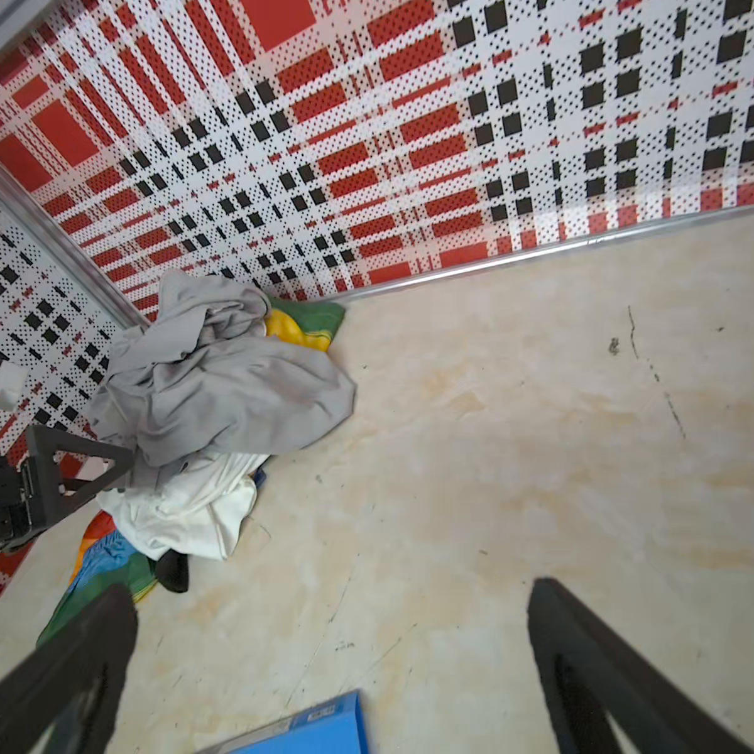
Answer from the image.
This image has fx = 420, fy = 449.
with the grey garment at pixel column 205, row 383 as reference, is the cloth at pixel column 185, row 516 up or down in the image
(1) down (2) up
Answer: (1) down
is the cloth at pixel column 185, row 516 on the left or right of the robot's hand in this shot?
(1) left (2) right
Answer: (1) left
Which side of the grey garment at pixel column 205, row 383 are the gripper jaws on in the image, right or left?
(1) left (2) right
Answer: (2) right
